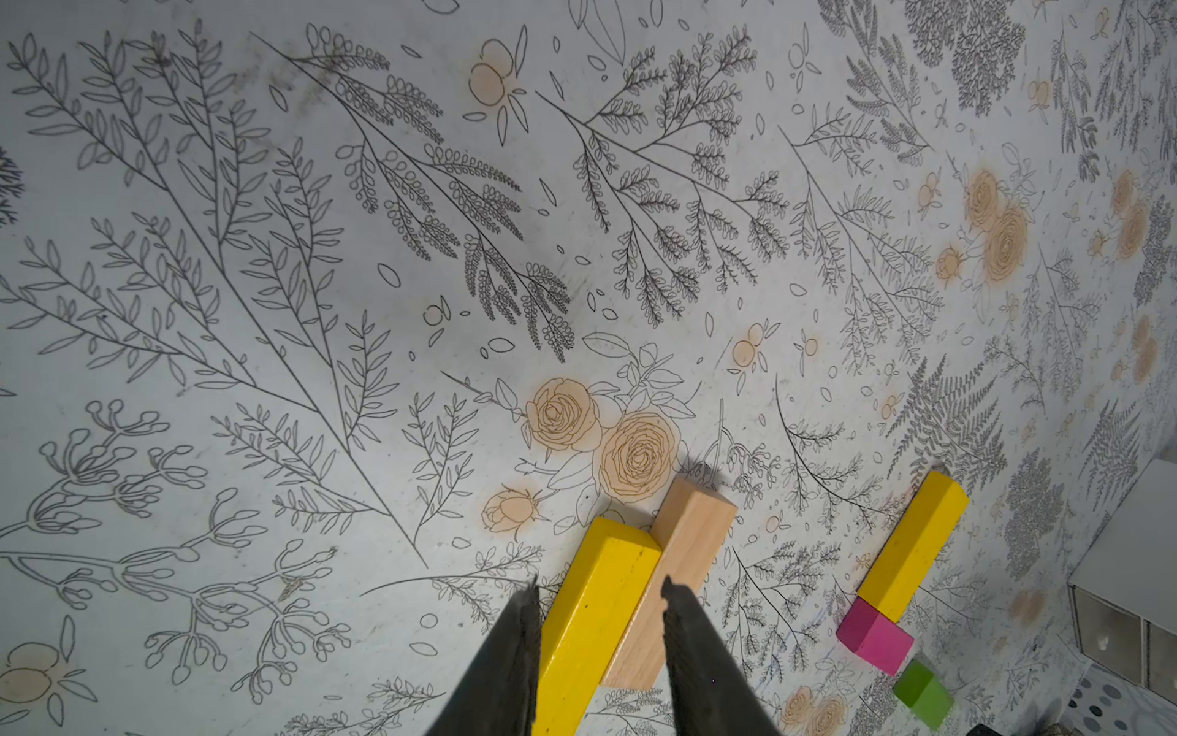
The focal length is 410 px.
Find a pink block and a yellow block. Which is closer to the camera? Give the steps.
Pink block: pixel (872, 637), depth ≈ 26.2 cm
Yellow block: pixel (618, 553), depth ≈ 16.7 cm
Compare the depths: 16.7 < 26.2
Closer to the camera: yellow block
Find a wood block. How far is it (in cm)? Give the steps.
Location: (693, 522)
Edge pixels: (618, 687), (707, 490)
Size in pixels = sqrt((707 - 618)^2 + (687 - 490)^2) = 216 px
Physical size ≈ 9.2 cm
Distance = focal length * physical size / size in pixels = 410 * 9.2 / 216 = 17.5 cm
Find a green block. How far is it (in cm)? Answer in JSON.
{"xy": [917, 688], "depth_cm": 32.6}
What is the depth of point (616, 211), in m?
0.150
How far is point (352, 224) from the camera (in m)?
0.120
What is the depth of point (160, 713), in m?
0.127
